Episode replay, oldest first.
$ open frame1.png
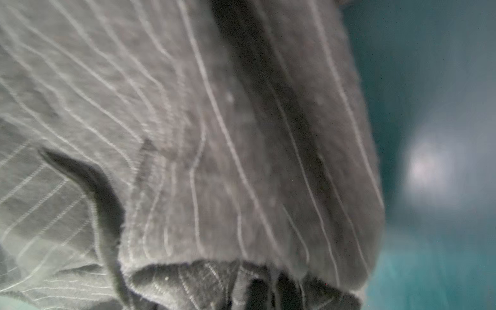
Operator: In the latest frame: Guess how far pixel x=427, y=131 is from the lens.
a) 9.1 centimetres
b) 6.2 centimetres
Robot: b) 6.2 centimetres
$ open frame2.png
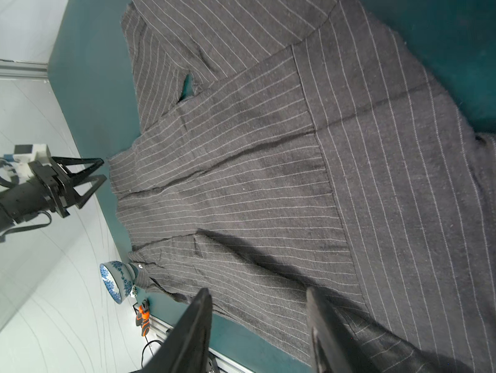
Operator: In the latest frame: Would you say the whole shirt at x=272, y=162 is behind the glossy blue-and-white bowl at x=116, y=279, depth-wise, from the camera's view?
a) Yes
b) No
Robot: b) No
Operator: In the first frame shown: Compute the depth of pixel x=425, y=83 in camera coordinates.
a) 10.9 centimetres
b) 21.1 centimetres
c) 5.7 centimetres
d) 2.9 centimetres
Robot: c) 5.7 centimetres
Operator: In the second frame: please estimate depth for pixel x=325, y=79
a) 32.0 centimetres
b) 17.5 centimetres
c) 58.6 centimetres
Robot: b) 17.5 centimetres
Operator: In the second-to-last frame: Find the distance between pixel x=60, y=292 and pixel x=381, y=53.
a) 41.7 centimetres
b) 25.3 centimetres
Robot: b) 25.3 centimetres
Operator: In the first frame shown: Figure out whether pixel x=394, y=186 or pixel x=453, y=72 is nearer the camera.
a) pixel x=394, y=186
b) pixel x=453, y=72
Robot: b) pixel x=453, y=72
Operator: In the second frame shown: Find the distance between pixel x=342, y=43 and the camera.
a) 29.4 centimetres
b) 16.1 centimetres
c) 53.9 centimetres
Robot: b) 16.1 centimetres
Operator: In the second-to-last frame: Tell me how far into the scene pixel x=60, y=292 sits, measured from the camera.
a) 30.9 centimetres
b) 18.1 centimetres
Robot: b) 18.1 centimetres
